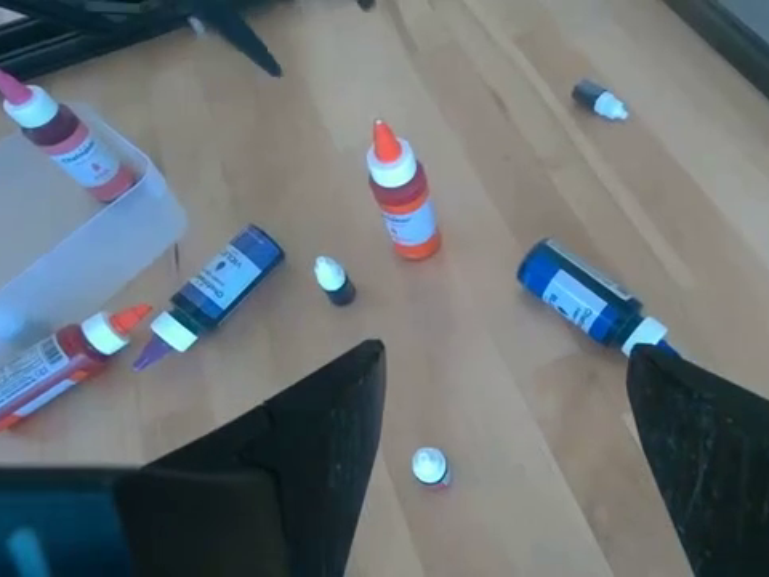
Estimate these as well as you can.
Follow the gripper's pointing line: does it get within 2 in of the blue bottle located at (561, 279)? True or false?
False.

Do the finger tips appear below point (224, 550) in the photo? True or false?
False.

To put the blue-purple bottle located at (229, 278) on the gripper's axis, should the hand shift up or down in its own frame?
down

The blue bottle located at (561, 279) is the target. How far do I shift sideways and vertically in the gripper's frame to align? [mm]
53 to the right; 52 down

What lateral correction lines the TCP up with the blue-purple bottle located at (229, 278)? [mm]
164 to the left

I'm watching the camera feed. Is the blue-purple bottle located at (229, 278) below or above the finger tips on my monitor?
Above.

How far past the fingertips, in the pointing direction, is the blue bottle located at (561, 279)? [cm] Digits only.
20.9

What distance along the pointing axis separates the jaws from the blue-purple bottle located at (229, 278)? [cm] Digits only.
23.5

